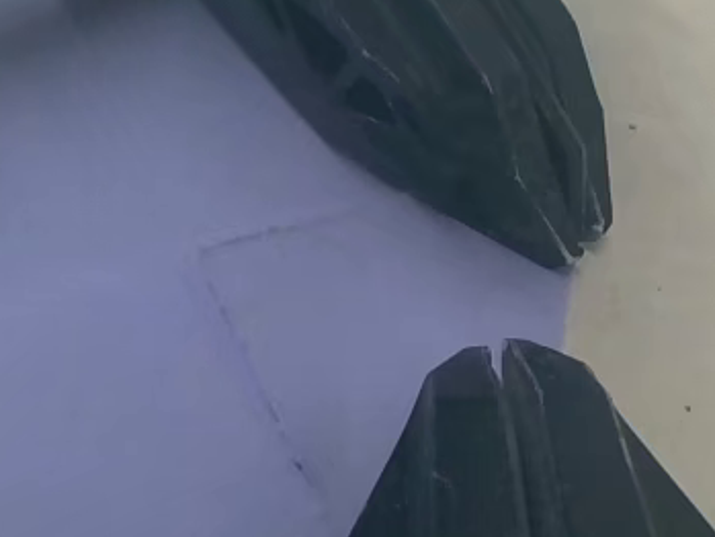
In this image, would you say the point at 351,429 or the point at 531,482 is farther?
the point at 351,429

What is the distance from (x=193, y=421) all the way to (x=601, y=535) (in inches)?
2.08

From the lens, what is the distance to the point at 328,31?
0.335 ft

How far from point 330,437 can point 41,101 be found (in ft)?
0.217

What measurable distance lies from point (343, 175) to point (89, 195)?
35 mm

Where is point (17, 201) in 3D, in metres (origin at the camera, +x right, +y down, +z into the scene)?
(-0.046, -0.009, 0.113)

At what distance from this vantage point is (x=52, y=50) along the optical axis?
12.6 cm

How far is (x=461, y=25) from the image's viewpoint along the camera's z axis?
0.316 ft

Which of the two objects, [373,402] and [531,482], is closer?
[531,482]

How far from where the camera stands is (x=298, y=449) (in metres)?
0.096

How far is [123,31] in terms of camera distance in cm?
12.8

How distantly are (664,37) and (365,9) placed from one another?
72 millimetres

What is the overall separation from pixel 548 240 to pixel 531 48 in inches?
1.01

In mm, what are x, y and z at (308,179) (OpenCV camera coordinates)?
(-7, -13, 117)

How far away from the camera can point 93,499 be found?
92 millimetres

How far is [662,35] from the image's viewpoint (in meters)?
0.144

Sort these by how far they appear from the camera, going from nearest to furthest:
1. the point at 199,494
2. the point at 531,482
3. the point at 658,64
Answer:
the point at 531,482, the point at 199,494, the point at 658,64

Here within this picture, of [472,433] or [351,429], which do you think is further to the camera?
[351,429]

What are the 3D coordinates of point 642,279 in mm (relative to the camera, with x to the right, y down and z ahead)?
(42, 2, 115)

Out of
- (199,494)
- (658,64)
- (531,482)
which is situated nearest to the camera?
(531,482)

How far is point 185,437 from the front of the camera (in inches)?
3.78

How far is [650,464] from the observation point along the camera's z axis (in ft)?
0.231
